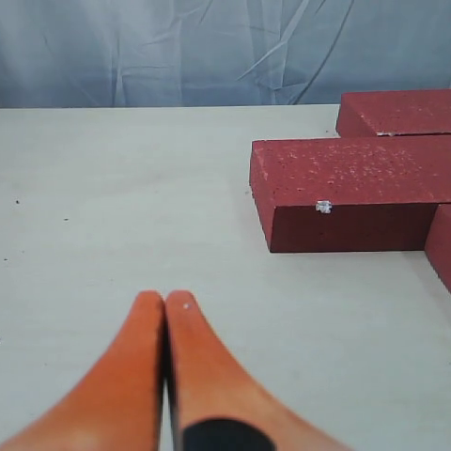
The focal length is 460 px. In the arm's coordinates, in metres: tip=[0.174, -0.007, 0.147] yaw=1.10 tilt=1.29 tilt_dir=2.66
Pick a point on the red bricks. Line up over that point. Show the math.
Red bricks: at (348, 173)
Going straight down, the gripper lands: below the image
Offset right in the image ≈ 0.166 m
Offset up in the image ≈ 0.267 m
Image right, in the arm's axes = (cos(yaw), sin(yaw)) = (cos(1.10), sin(1.10)) = (0.454, 0.891)
Image up, in the arm's axes = (-sin(yaw), cos(yaw)) = (-0.891, 0.454)
Move = offset right * image right + offset up * image up = 0.166 * (0.454, 0.891) + 0.267 * (-0.891, 0.454) = (-0.163, 0.269) m
Target = tip + move = (0.174, -0.007) + (-0.163, 0.269) = (0.011, 0.262) m
Distance to move = sqrt((-0.163)^2 + 0.269^2) = 0.315 m
Lined up to begin with (within 0.02 m)? 0.315 >= 0.02, so no
